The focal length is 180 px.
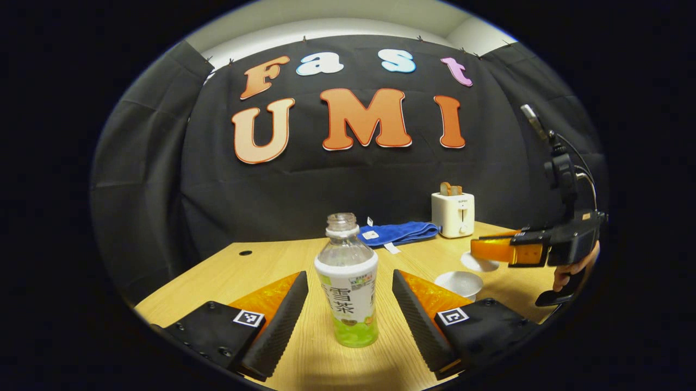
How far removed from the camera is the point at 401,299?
0.375ft

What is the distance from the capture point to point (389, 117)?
2.123 feet

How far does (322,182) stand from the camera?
677 millimetres

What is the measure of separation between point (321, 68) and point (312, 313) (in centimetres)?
105.0

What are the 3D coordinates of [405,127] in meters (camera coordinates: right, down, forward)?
(0.252, -0.349, 0.663)

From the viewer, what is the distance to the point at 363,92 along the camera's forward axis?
0.633 meters

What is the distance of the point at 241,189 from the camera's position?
65.6 cm

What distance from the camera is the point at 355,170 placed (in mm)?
676

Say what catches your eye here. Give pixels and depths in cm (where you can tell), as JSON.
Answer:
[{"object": "white teacup", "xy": [459, 283], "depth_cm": 21.5}, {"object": "uncapped clear water bottle", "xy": [348, 283]}, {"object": "wooden table", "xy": [229, 276], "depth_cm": 36.8}, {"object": "white lid", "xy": [480, 264]}]

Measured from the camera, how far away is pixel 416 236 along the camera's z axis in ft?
1.930

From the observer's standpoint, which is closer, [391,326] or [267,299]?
[267,299]

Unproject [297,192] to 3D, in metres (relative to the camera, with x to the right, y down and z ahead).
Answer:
(-0.202, -0.028, 0.678)

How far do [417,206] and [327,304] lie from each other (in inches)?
23.96

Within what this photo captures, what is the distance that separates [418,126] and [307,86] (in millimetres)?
550

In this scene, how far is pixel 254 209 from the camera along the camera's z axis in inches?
26.69

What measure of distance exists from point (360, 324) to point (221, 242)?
33.01 inches

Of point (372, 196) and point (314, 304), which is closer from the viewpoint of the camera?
point (314, 304)
